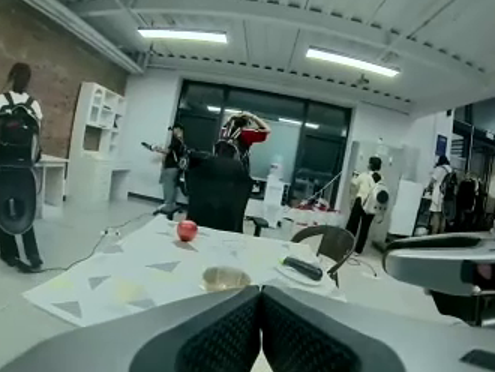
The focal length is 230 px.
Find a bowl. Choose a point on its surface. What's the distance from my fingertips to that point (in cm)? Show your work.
Where the fingertips would meet: at (272, 279), depth ~ 11.0 cm
Bowl: at (224, 279), depth ~ 53.6 cm
Ahead = object depth - fingertip depth = 53.6 - 11.0 = 42.6 cm
Right of the fingertips ~ -9.1 cm
Down from the fingertips ~ 21.0 cm
Total distance = sqrt(ahead**2 + right**2 + down**2) = sqrt(42.6**2 + (-9.1)**2 + 21.0**2) = 48.4 cm
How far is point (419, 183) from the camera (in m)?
3.563
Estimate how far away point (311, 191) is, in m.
4.288
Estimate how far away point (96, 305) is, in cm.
35.3
